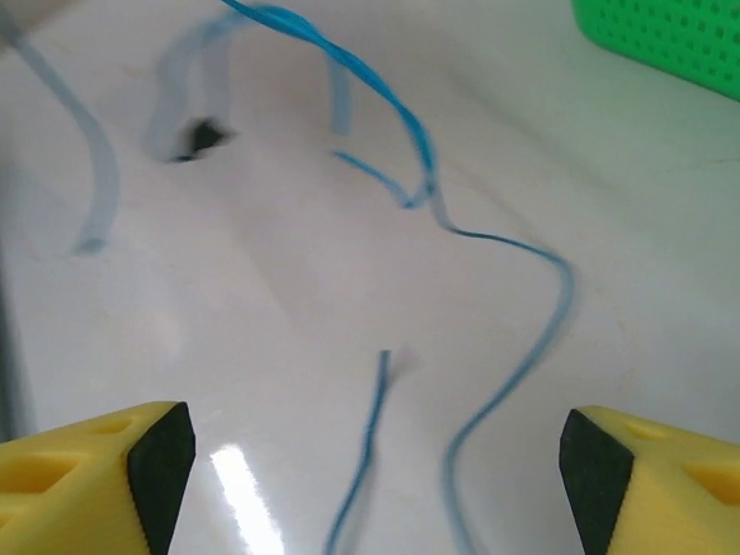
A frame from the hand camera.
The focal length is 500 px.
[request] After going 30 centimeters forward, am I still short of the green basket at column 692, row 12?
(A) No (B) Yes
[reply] (A) No
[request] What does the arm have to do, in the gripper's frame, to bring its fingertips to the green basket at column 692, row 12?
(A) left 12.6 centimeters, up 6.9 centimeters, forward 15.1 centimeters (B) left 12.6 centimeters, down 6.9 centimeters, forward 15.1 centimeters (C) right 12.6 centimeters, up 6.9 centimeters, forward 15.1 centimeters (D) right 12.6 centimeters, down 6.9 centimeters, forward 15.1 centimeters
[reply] (C) right 12.6 centimeters, up 6.9 centimeters, forward 15.1 centimeters
